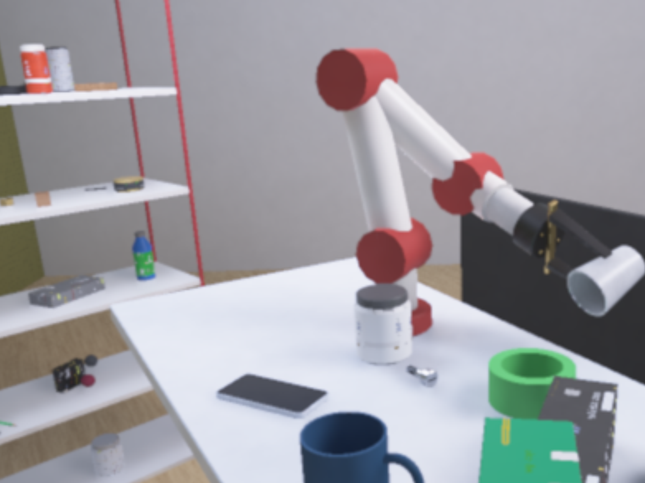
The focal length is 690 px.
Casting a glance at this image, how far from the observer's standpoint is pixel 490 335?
1033 mm

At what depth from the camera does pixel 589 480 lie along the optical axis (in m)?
0.538

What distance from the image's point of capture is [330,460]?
0.568m

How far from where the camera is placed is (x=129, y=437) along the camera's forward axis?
2.380 m

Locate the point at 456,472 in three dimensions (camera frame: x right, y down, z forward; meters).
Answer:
(0.139, 0.239, 0.690)

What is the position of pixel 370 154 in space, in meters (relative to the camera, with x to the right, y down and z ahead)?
(0.072, -0.129, 1.016)

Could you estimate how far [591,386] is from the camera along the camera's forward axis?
2.282 feet

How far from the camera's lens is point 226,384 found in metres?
0.919

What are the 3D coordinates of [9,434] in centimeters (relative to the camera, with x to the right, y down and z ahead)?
(-81.8, 51.0, 188.5)

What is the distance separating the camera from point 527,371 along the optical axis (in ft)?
2.806

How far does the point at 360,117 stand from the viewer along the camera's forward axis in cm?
101.0

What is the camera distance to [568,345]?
134.8 centimetres
